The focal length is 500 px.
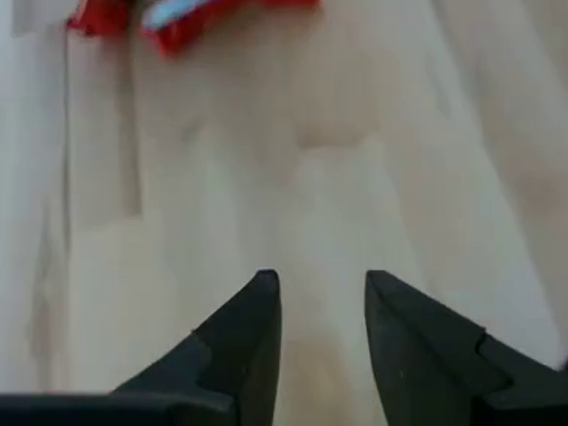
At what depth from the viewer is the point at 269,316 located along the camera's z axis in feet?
0.27

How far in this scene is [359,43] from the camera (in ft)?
0.90

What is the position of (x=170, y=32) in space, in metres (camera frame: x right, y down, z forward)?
(-0.065, -0.103, 0.280)

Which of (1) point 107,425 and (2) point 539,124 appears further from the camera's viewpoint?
(2) point 539,124

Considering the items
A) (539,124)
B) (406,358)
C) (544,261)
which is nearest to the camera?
(406,358)

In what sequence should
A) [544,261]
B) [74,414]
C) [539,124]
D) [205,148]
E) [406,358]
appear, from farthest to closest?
[205,148]
[539,124]
[544,261]
[406,358]
[74,414]

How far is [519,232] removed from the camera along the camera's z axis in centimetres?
22.2

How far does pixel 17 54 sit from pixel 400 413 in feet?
1.12

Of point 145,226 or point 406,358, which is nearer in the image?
point 406,358

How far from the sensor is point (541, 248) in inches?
8.58

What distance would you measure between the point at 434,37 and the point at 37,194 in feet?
0.78

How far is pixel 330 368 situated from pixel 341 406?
0.053 ft

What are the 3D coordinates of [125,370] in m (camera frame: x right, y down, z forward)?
(-0.076, 0.075, 0.236)

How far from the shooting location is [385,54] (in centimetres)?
26.8

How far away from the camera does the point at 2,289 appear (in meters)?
0.26

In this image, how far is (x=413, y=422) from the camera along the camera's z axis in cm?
7.9

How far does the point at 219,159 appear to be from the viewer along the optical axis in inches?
10.46

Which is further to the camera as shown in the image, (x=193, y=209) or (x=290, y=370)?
(x=193, y=209)

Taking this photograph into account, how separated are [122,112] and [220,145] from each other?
0.225 ft

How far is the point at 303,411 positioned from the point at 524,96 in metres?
0.18

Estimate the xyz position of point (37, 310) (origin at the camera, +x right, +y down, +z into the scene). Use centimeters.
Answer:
(-12.8, 5.1, 25.6)

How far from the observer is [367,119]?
256mm

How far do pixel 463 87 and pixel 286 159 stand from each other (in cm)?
9.8
